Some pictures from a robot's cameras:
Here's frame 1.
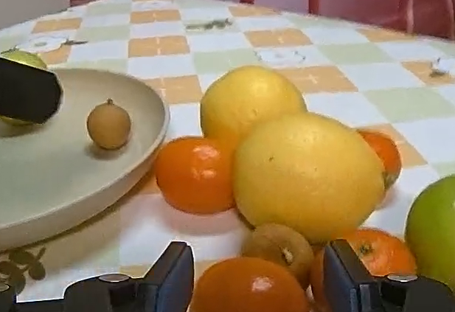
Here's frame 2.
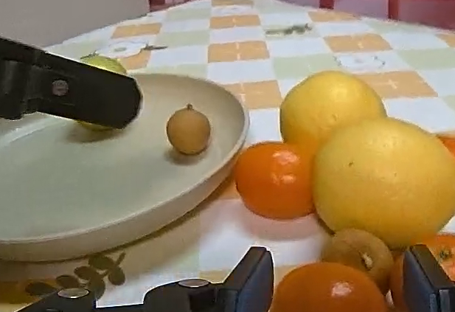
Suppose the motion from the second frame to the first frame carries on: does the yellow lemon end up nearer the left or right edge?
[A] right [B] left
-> B
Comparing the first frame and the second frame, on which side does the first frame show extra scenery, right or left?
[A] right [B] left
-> A
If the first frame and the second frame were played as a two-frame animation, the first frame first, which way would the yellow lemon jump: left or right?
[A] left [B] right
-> B
